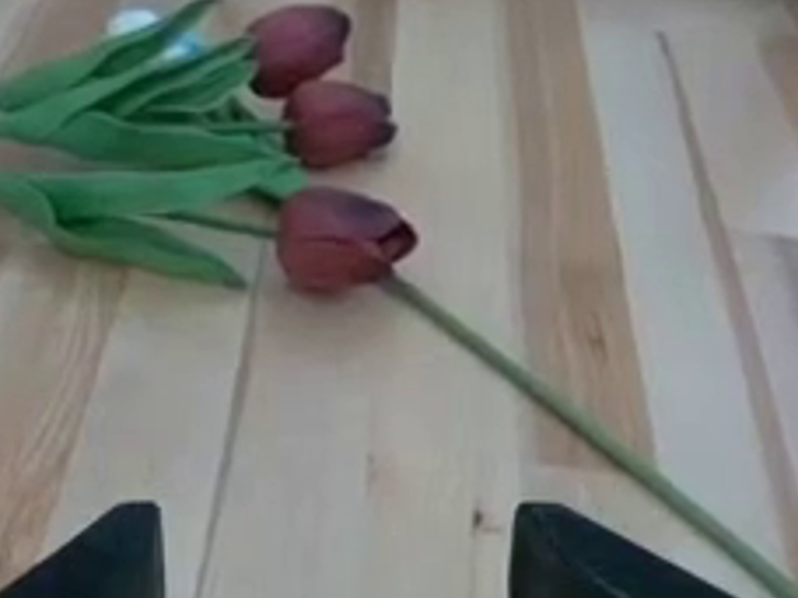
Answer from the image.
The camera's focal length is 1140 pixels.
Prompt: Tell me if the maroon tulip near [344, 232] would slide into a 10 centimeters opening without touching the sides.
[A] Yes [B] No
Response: A

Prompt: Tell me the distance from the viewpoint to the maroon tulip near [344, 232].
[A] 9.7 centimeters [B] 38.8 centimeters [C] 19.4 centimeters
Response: B

